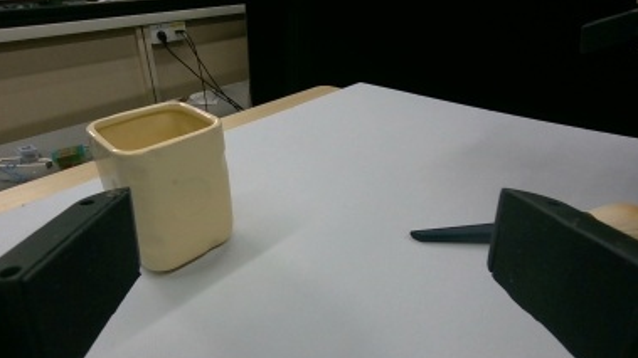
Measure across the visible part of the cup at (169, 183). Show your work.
True span ≈ 13.1 cm
Edges: (147, 107), (191, 260)
Span in the image = √((191 − 147)² + (260 − 107)²) = 159 px
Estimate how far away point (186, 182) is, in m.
0.25
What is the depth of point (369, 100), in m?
0.65
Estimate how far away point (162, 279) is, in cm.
27.8
